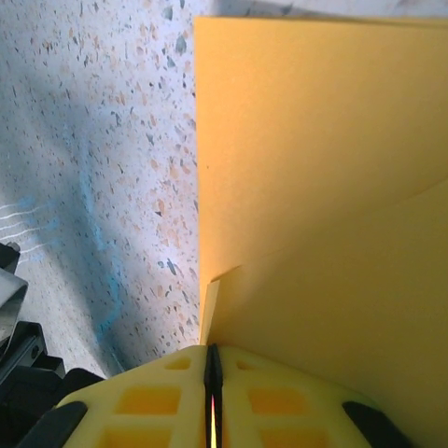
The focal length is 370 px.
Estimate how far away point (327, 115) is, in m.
0.053
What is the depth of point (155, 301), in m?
0.123
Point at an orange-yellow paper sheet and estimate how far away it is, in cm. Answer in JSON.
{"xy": [353, 135], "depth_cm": 5.1}
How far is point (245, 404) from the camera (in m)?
0.061
